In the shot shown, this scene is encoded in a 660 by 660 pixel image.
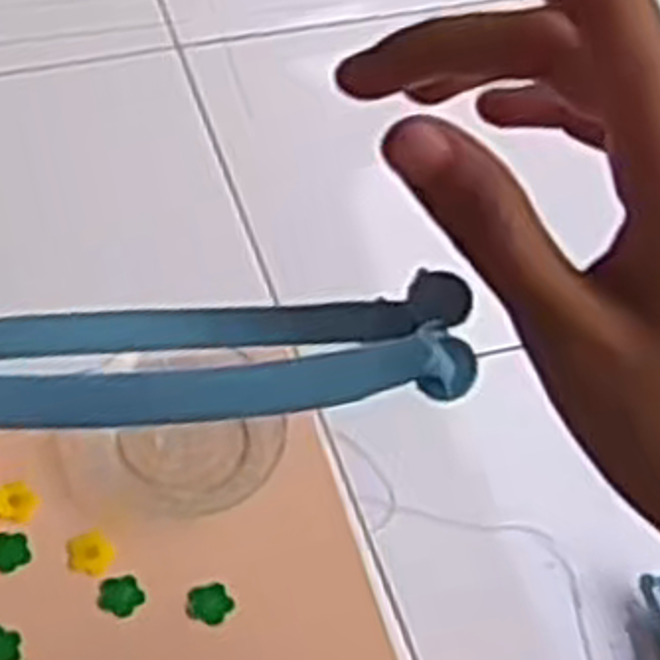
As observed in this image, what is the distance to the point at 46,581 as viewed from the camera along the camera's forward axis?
0.698 m

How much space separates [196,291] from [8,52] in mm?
276

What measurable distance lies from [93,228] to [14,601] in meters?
0.592

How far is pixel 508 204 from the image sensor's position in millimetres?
267

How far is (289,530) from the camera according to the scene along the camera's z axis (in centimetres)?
72.6

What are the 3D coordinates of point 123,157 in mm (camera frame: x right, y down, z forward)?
(-187, -156, 1241)

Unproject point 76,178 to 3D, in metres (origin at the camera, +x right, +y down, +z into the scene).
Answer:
(-0.228, -0.136, 1.228)

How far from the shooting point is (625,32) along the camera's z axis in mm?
261

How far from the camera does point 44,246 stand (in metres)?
1.220

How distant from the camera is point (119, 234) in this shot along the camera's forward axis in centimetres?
123.7

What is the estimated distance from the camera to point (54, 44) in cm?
124.9

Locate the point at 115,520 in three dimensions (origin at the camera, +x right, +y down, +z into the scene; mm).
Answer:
(-114, 101, 722)

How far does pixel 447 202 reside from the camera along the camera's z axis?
271mm

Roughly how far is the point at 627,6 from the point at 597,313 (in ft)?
0.184

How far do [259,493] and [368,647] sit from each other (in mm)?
100

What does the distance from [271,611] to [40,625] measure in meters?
0.118

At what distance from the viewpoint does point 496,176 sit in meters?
0.268

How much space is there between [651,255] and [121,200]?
3.318 ft
